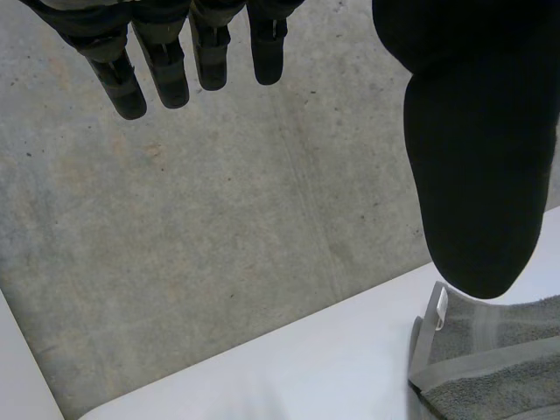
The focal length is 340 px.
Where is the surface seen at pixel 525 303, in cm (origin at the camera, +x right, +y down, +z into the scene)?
(34.0, 12.6, 47.4)

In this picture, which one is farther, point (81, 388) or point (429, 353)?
point (81, 388)

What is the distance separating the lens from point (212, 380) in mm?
598

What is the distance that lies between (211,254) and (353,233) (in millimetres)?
294

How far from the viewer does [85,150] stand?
1.974 ft

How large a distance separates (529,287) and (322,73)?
1.724 feet

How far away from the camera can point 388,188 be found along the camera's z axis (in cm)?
73.1

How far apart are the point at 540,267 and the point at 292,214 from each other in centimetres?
44.9

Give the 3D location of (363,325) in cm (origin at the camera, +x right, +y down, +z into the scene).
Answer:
(14.5, 19.7, 60.3)

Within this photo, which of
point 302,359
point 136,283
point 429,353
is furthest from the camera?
point 136,283

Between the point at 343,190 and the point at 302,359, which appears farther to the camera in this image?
the point at 343,190

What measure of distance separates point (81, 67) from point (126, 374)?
22.25 inches

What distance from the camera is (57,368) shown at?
0.622m

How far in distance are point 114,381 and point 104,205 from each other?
1.094 feet

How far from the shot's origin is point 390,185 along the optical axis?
731 millimetres

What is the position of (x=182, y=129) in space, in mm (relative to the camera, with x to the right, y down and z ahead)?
(-181, -155, 632)

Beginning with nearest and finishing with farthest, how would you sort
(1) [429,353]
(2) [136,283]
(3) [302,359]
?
(1) [429,353], (3) [302,359], (2) [136,283]

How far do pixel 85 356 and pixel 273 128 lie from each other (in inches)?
21.84

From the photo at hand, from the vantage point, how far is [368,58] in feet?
2.284

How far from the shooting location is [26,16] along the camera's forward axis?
0.567 m

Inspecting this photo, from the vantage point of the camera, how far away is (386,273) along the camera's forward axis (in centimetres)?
74.7

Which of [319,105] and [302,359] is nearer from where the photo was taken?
[302,359]

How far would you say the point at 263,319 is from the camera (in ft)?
2.284
